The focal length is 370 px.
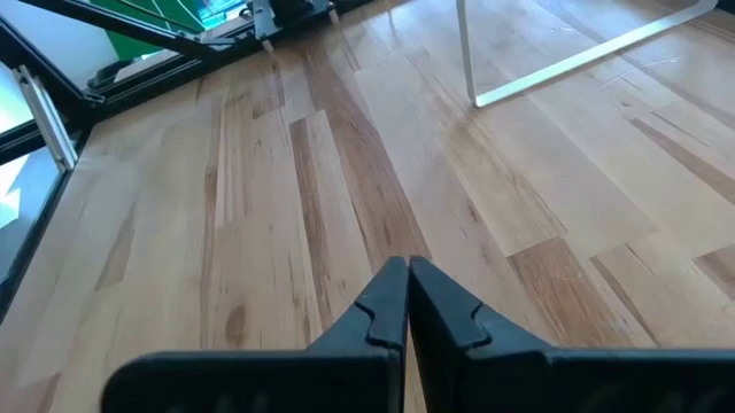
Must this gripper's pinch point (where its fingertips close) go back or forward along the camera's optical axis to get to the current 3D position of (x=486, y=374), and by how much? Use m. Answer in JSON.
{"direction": "back", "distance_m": 0.058}

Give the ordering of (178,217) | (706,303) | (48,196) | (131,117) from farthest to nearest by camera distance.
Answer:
(131,117)
(48,196)
(178,217)
(706,303)

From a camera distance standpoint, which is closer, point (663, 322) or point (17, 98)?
point (663, 322)

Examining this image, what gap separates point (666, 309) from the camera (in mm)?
199

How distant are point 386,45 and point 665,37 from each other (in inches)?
11.11

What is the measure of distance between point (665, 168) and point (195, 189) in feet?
1.355

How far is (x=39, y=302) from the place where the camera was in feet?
1.171

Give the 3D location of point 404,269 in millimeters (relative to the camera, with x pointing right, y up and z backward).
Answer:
(8, -15, -94)

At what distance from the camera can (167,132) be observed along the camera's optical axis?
1.622 ft

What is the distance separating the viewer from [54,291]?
36.0 cm

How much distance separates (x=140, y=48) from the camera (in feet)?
9.793

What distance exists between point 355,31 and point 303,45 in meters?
0.078

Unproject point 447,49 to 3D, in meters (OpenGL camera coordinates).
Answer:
(0.081, 0.177, -0.416)

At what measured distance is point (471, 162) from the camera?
0.305 metres

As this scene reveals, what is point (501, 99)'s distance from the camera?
33.8cm

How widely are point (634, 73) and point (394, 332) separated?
1.158 feet

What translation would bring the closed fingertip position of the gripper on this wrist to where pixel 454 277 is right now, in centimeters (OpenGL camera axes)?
(4.2, -2.7, -13.8)

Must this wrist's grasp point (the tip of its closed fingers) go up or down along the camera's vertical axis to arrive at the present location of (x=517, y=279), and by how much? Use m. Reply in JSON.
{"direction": "down", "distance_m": 0.026}

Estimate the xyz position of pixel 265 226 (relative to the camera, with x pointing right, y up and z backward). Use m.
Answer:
(-0.096, -0.017, -0.329)

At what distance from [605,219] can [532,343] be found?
21.9 cm

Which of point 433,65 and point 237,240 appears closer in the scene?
point 237,240

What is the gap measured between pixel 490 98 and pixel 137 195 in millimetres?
396

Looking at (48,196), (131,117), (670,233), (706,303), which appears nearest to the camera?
(706,303)

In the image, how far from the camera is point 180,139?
1.541 feet

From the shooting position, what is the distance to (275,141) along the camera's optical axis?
1.329 feet

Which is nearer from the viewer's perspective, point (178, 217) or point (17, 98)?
point (178, 217)

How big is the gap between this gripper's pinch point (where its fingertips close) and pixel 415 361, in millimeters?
135
